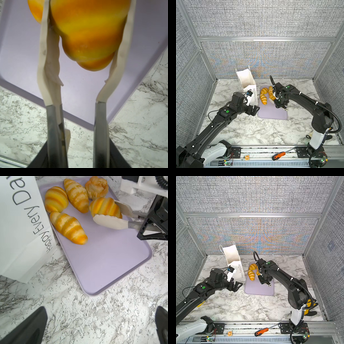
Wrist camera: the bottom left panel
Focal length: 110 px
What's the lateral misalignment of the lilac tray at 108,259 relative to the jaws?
Right 0.030 meters.

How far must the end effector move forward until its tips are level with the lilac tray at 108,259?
0.233 meters.

